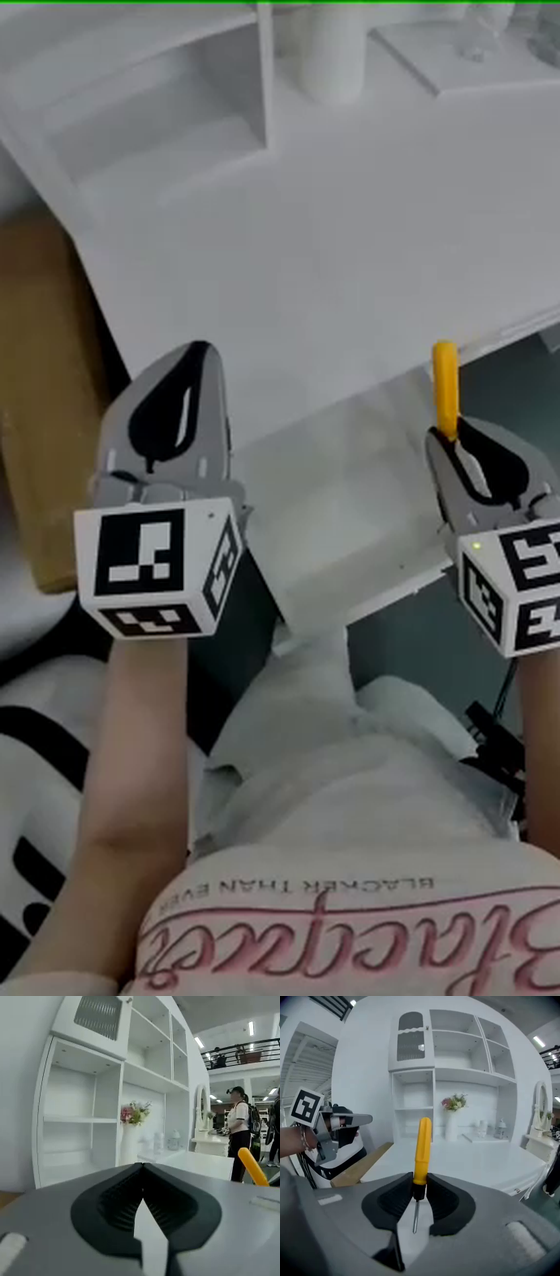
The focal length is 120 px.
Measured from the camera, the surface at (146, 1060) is 0.806 m away.
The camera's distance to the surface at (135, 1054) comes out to 0.747 m.
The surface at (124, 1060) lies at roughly 0.426 m from the camera.
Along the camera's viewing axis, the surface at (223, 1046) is 3.591 m out.
